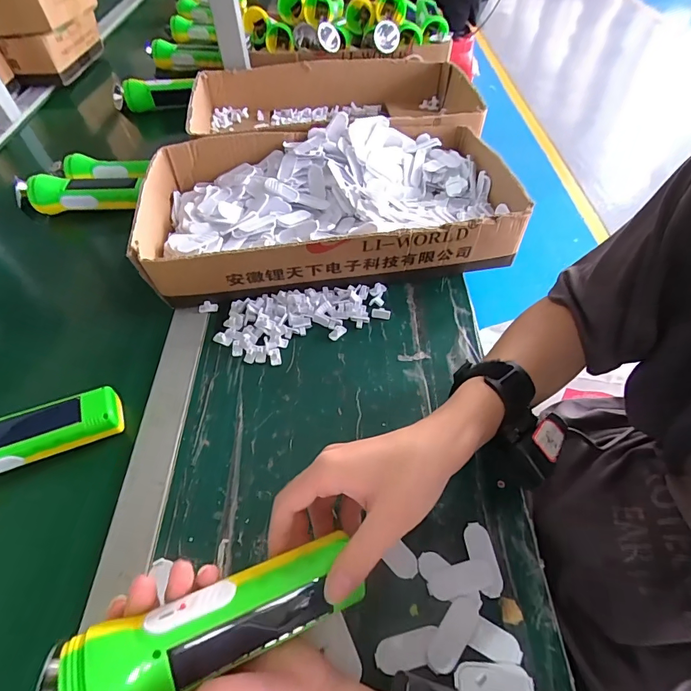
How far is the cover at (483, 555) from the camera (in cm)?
31.6
